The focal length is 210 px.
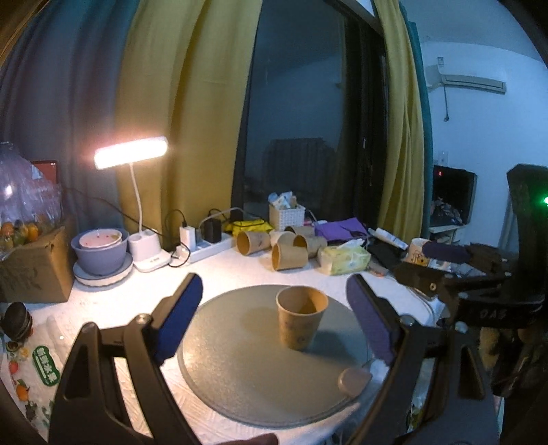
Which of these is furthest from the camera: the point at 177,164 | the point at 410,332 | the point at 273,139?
the point at 273,139

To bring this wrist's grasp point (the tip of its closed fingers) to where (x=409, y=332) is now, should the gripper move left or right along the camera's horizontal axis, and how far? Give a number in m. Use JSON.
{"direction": "right", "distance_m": 0.055}

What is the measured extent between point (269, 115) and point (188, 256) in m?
0.597

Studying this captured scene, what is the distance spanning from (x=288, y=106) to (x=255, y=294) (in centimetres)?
76.9

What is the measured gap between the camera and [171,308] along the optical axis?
3.16 inches

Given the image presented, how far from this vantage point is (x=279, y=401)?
0.188 meters

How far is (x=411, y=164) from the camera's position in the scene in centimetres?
102.7

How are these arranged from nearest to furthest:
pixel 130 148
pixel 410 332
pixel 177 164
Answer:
1. pixel 410 332
2. pixel 130 148
3. pixel 177 164

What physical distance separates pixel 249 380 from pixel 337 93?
1.398 m

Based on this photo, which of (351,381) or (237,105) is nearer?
(351,381)

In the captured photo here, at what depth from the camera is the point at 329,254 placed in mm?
518

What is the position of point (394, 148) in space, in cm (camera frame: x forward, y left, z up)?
(101.1, -70.3, 42.1)

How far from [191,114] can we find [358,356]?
0.650m

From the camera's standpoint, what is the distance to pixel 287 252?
512mm

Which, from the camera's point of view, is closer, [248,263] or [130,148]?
[130,148]

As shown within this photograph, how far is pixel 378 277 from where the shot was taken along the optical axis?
489 millimetres

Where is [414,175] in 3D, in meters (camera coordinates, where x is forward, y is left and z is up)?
(1.029, -0.851, 0.279)

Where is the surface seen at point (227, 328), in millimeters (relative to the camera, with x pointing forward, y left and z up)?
(316, 77, -181)

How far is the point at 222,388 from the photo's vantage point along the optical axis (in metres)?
0.201

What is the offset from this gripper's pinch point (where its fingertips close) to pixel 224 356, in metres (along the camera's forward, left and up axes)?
(0.127, 0.071, -0.164)

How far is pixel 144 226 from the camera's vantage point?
500 mm

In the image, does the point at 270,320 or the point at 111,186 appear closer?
the point at 270,320

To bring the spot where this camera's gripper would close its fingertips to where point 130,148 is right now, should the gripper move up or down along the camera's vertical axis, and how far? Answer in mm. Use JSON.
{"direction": "up", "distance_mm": 172}

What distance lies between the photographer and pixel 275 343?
29.0cm

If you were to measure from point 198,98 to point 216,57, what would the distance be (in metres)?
0.137

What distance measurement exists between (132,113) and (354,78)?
1296 mm

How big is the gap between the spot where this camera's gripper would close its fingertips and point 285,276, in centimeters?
38.6
